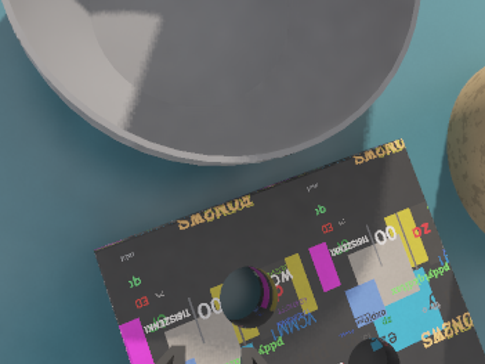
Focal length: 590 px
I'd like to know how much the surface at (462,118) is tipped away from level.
83°

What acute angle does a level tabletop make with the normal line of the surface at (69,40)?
43°

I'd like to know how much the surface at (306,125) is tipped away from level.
70°

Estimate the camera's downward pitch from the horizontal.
74°

